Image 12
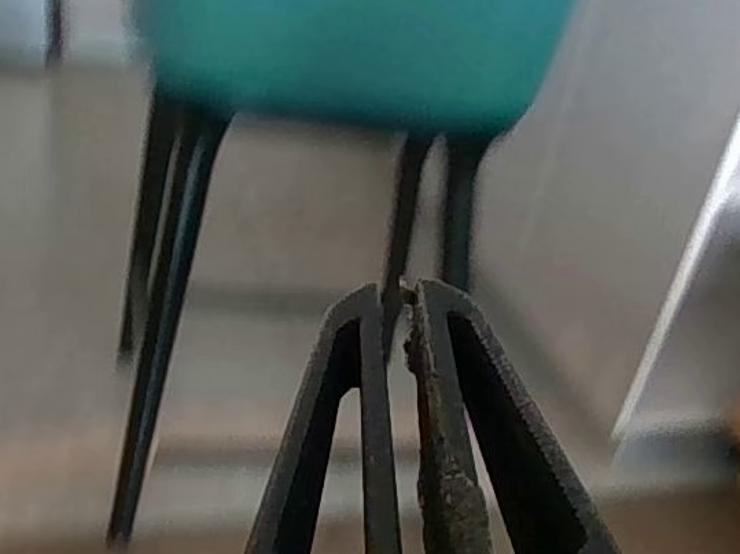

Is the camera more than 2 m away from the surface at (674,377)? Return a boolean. False
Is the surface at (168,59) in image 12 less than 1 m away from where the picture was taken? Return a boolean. True
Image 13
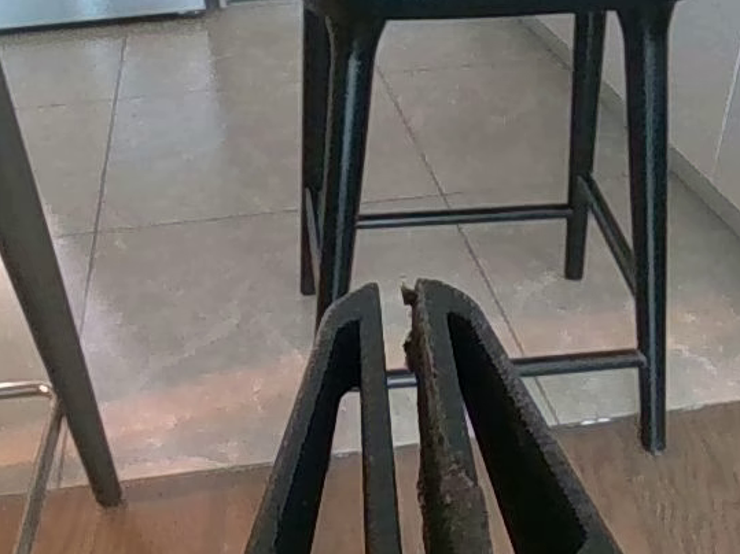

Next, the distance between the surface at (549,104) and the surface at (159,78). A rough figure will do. 0.9 m
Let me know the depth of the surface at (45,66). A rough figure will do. 2.2 m
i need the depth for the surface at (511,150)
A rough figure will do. 1.7 m
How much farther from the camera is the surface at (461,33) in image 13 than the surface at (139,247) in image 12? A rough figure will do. 1.1 m
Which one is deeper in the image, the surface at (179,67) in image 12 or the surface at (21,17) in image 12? The surface at (21,17) in image 12
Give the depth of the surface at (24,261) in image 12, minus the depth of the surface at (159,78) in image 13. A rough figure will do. -0.6 m
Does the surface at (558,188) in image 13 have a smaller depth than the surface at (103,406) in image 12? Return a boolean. False
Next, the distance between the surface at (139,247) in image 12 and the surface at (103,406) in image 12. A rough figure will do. 0.2 m
